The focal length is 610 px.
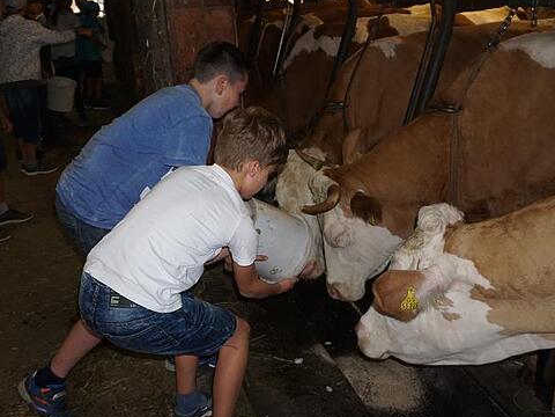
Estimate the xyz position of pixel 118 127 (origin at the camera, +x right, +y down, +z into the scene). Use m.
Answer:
(-0.64, -0.33, 2.50)

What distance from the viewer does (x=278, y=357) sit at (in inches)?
127

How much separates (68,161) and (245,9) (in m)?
4.05

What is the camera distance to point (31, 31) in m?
5.51

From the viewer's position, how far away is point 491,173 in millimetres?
3269

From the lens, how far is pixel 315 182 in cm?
332

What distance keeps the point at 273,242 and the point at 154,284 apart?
897mm

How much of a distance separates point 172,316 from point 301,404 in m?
1.01

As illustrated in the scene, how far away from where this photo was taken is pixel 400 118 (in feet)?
15.0

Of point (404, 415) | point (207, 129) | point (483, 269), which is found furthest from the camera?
point (404, 415)

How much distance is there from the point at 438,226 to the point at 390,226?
1182mm

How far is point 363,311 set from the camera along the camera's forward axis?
12.7 feet

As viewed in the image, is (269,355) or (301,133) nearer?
(269,355)

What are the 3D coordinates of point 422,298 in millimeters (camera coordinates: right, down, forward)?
(468, 289, 1958)

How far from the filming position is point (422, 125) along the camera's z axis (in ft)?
10.6

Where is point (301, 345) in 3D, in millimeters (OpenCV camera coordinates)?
(131, 750, 3342)

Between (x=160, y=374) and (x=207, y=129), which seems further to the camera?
(x=160, y=374)

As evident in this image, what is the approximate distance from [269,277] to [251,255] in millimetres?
847

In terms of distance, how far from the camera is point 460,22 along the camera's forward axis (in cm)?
632

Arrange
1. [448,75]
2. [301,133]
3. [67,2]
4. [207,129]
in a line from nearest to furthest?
[207,129] < [448,75] < [301,133] < [67,2]

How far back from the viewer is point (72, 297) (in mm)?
4010

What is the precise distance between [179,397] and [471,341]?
1.32 meters

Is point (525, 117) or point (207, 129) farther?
point (525, 117)
